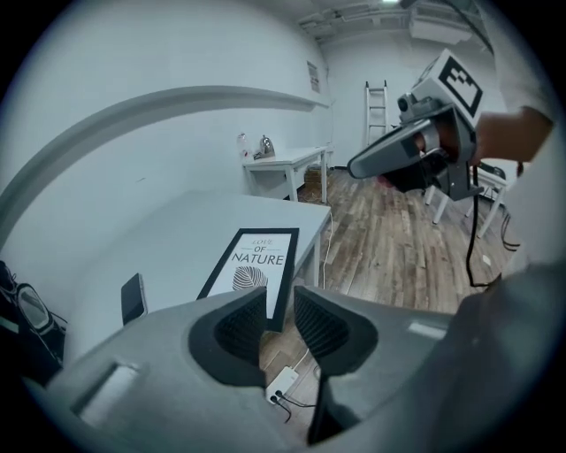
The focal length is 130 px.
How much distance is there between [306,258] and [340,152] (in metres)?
3.138

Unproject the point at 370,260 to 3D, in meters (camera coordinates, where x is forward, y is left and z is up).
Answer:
(0.973, -0.722, -0.304)

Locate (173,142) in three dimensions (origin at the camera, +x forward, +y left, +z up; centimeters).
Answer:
(70.6, 77.8, 57.9)

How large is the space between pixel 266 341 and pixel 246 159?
1.493 meters

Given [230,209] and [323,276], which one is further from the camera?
[323,276]

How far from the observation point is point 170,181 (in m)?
0.770

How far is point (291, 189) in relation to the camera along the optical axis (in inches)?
43.12

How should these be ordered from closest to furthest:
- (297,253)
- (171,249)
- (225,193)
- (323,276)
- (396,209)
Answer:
(297,253), (171,249), (225,193), (323,276), (396,209)

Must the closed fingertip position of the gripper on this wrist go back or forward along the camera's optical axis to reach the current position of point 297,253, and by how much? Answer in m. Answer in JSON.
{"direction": "forward", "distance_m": 0.144}

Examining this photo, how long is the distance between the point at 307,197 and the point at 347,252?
1.161 metres

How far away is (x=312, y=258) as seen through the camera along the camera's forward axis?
43.6 cm

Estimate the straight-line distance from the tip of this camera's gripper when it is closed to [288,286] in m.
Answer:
0.090

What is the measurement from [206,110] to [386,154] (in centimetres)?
130.9

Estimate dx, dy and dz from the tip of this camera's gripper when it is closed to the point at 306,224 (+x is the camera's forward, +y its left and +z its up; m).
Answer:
(0.211, -0.049, 0.053)

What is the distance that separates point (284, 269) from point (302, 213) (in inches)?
7.28

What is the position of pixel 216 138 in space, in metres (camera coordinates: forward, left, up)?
(0.949, 0.564, 0.725)

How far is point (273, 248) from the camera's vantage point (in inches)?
10.37

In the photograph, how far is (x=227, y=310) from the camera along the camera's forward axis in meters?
0.060

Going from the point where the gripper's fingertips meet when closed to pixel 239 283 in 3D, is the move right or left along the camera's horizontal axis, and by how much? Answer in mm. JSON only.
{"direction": "left", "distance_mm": 81}

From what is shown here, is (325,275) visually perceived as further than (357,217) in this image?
No

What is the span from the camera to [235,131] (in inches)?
41.90

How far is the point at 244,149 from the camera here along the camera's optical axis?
3.850 feet

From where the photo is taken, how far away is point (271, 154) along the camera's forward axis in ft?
4.293

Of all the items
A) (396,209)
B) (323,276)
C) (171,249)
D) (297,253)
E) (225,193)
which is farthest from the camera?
(396,209)

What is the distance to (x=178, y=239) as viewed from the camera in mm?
361

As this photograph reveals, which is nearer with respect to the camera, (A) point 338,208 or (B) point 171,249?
(B) point 171,249

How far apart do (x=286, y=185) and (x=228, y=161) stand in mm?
959
